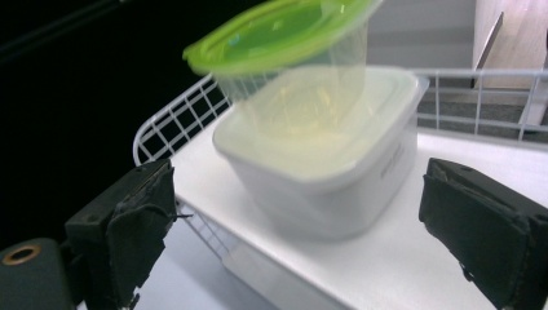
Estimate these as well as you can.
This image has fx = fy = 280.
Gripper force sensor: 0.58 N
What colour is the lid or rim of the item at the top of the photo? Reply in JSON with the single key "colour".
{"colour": "green"}
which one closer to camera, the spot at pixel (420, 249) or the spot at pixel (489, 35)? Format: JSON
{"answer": "spot at pixel (420, 249)"}
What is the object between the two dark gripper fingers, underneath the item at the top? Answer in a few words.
A white plastic container
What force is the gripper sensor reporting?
The gripper sensor is reporting a force of 0.58 N.
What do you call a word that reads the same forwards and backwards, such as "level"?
A word that reads the same in both directions is called a palindrome.
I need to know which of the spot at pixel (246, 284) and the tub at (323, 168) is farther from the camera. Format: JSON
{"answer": "spot at pixel (246, 284)"}
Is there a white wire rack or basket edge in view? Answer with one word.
Yes
